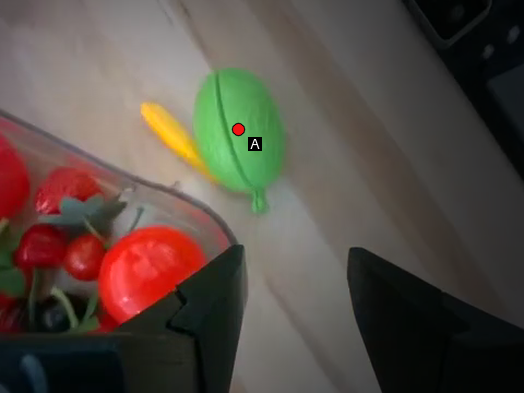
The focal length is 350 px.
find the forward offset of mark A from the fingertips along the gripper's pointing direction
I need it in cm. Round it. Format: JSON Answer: {"answer_cm": 8}
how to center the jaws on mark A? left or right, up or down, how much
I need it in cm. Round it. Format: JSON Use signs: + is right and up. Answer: {"right_cm": -2, "up_cm": 3}
